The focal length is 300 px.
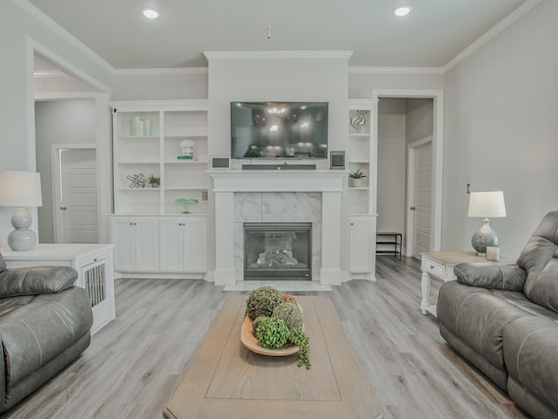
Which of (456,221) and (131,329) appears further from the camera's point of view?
(456,221)

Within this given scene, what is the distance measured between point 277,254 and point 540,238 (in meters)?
2.74

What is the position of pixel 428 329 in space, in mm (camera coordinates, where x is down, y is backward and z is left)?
(1053, -2650, -1321)

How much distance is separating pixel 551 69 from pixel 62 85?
19.0 ft

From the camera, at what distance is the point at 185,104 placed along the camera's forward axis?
4.15 metres

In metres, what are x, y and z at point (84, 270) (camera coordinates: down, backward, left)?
(0.50, -2.45, 1.59)

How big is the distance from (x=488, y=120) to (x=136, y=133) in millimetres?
4541

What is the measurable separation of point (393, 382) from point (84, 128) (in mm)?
5748

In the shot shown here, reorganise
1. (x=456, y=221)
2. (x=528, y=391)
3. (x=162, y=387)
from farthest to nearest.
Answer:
(x=456, y=221)
(x=162, y=387)
(x=528, y=391)

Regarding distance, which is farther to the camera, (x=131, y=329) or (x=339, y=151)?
(x=339, y=151)

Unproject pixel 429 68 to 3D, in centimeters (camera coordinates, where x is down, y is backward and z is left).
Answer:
(-205, -437, -219)

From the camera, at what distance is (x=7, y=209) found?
2.69m

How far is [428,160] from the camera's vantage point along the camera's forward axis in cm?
512

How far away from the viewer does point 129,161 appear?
429cm

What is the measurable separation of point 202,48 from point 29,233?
9.25ft

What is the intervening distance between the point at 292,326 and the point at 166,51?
387 cm

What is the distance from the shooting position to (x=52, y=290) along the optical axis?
6.47 ft

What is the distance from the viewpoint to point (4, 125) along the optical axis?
2661mm

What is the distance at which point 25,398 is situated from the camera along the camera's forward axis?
1686 millimetres

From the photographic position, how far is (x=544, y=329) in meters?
1.51

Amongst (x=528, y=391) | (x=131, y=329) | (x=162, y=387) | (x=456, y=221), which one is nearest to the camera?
(x=528, y=391)

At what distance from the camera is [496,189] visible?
3335 millimetres

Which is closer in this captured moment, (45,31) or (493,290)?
(493,290)
